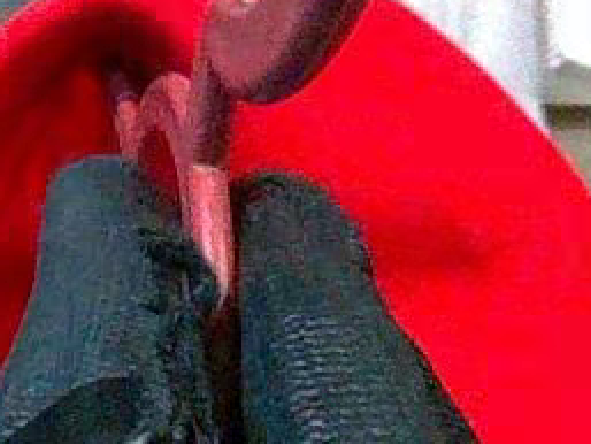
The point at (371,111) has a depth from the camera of 12 cm.
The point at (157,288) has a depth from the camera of 7 cm.
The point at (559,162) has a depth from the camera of 13 cm.
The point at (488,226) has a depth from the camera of 12 cm.
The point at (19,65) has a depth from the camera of 11 cm.
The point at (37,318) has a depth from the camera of 7 cm.
